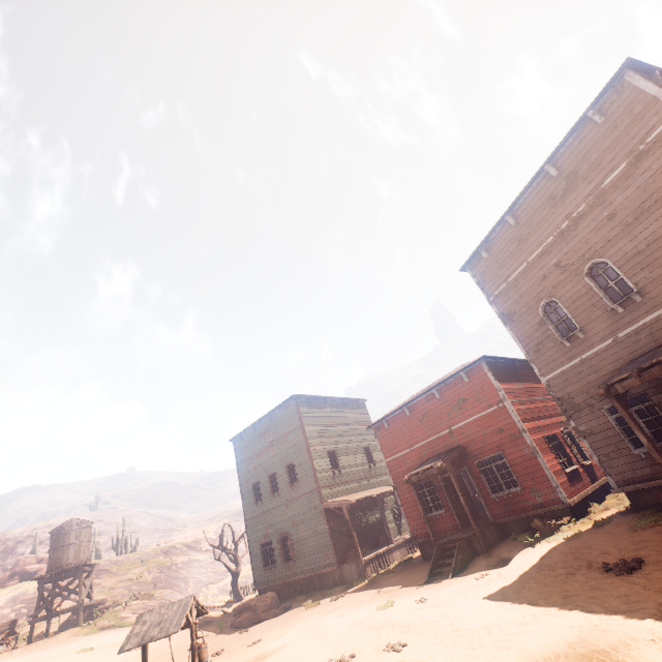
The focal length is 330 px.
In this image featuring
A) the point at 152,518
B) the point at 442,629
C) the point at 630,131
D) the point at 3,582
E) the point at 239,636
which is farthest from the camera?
the point at 152,518

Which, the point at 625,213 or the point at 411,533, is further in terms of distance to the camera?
the point at 411,533

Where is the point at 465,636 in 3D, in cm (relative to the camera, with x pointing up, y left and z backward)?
(-644, -284, -697)

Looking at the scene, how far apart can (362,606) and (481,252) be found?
14.9 metres

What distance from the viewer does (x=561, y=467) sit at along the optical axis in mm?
13430

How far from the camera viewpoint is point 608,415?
10.9m

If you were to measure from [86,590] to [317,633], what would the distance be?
21.9 metres

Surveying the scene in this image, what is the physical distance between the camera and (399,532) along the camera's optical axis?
22.9m

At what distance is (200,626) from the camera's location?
1827 cm

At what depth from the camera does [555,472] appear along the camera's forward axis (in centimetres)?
1297

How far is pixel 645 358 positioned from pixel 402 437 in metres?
11.5

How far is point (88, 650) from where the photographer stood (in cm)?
1648

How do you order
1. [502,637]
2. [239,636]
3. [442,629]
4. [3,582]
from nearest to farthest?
[502,637], [442,629], [239,636], [3,582]

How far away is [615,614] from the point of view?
18.9 ft

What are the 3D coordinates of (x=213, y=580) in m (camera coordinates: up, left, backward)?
(-27.66, 13.00, -36.66)

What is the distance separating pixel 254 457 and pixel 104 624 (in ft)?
45.3

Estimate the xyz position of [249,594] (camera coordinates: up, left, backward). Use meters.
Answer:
(-24.15, 7.45, -30.36)

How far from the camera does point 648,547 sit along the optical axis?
7.85m

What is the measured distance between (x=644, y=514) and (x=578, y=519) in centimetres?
254

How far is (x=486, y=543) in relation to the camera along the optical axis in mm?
12836

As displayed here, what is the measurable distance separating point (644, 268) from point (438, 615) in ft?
37.1

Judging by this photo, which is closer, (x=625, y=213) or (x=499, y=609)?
(x=499, y=609)
